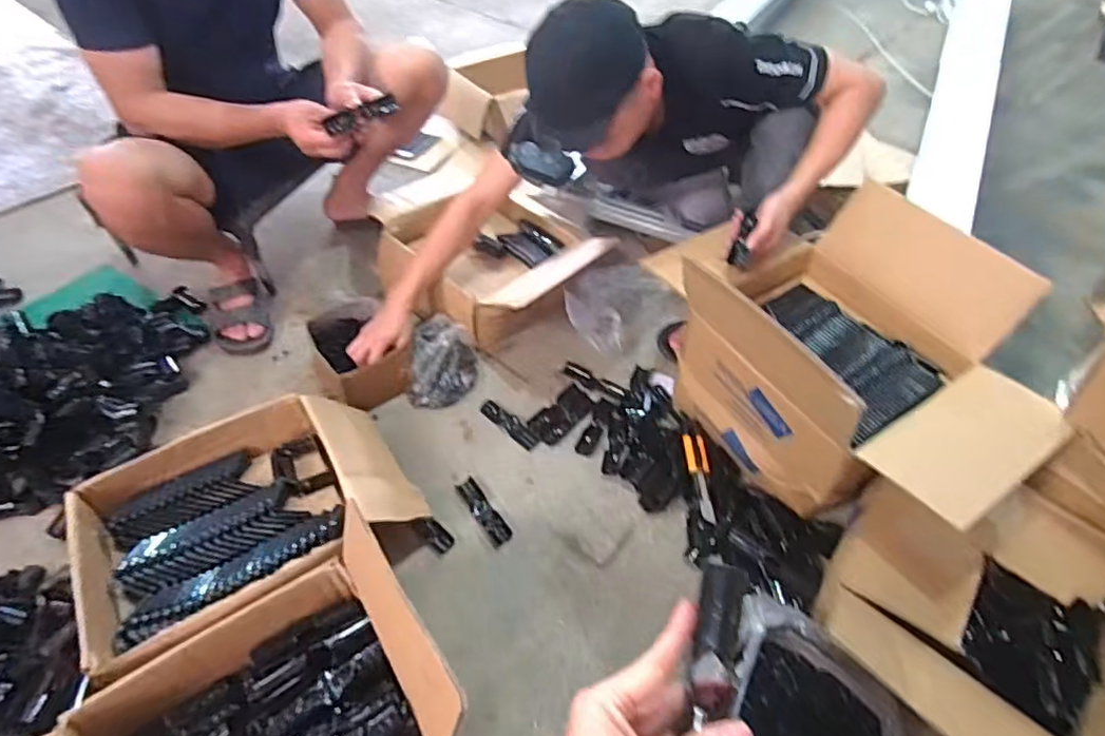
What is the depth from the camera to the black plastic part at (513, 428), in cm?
110.9
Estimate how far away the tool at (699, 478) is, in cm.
99.2
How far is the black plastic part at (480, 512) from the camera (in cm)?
98.2
